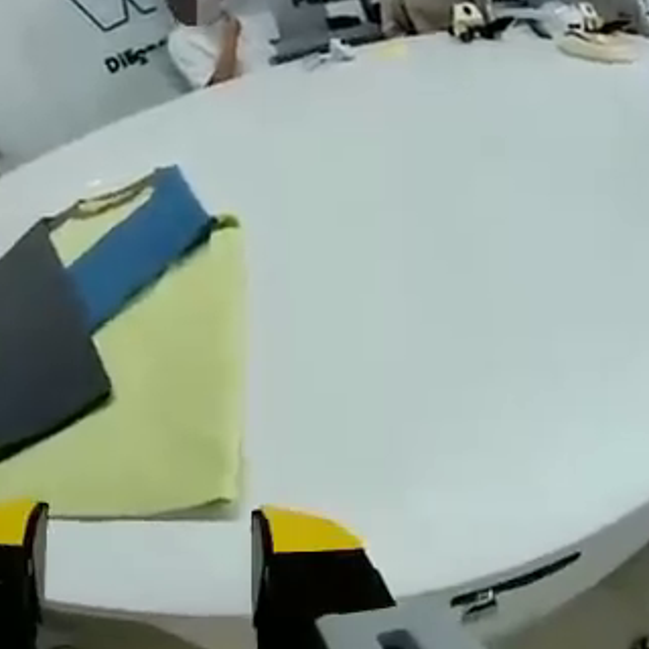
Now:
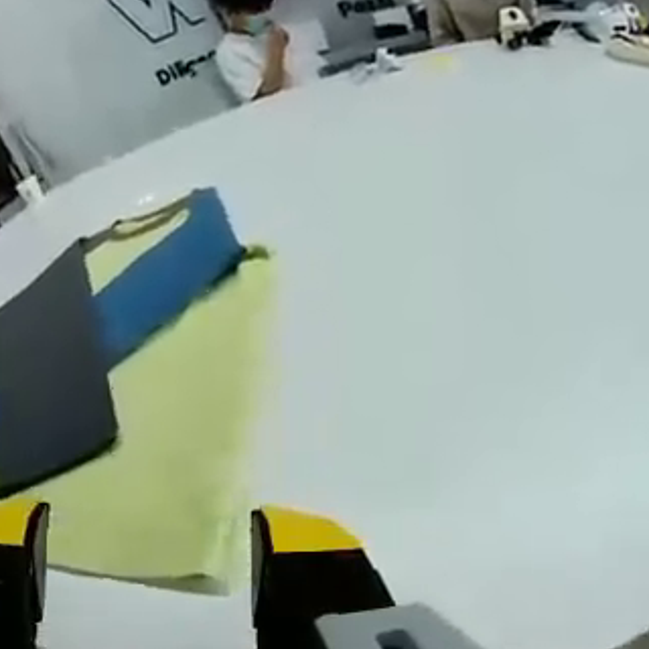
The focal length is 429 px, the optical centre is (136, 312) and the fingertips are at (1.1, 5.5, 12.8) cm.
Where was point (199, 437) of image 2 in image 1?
[187, 392]
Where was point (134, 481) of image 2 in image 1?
[130, 432]
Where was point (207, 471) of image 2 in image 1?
[198, 421]
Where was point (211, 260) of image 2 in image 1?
[182, 231]
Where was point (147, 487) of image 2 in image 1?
[142, 437]
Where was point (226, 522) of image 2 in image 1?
[221, 463]
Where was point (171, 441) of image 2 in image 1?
[160, 396]
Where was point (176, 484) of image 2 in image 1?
[169, 434]
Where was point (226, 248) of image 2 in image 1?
[195, 219]
